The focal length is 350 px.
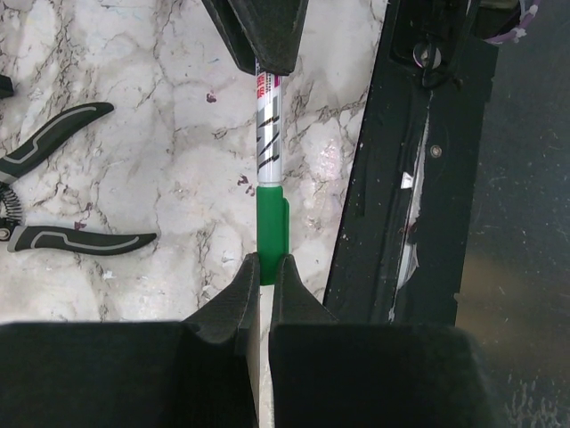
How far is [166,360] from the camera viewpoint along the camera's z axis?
35mm

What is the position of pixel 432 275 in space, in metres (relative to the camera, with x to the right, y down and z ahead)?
(0.133, 0.052, 0.320)

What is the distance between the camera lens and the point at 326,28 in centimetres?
33.9

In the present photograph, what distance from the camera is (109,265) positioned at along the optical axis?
0.276 metres

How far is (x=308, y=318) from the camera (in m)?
0.081

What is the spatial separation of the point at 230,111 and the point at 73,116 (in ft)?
0.413

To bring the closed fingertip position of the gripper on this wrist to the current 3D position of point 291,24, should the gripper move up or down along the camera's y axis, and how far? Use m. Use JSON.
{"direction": "up", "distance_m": 0.087}

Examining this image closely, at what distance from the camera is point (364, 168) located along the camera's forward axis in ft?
1.070

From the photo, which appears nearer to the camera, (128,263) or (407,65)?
(128,263)

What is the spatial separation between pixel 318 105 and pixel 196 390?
1.019 feet

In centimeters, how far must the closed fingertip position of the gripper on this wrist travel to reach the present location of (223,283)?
15.3

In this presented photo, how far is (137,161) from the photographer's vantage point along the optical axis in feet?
0.955

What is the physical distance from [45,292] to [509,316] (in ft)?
1.328

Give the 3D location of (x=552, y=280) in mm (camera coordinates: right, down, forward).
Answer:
(263, 61, 342)

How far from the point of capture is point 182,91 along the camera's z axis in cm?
30.5

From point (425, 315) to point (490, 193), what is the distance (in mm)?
138

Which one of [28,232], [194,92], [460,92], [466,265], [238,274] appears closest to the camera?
[238,274]

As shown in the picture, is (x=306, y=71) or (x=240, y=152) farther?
(x=306, y=71)

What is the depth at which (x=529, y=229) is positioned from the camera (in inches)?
13.60

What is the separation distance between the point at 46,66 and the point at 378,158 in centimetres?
29.9

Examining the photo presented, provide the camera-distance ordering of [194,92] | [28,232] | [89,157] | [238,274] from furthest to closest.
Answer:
[194,92] → [89,157] → [28,232] → [238,274]

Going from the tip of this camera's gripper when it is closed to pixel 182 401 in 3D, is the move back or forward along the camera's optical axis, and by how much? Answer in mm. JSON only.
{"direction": "back", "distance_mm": 109}

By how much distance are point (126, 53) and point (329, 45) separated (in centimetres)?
18.6

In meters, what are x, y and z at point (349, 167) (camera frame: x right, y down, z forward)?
(0.057, -0.047, 0.324)

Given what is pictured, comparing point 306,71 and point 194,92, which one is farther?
point 306,71

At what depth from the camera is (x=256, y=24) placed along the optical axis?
0.382 feet

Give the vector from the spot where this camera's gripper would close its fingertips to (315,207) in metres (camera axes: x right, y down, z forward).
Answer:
(0.032, -0.029, 0.163)
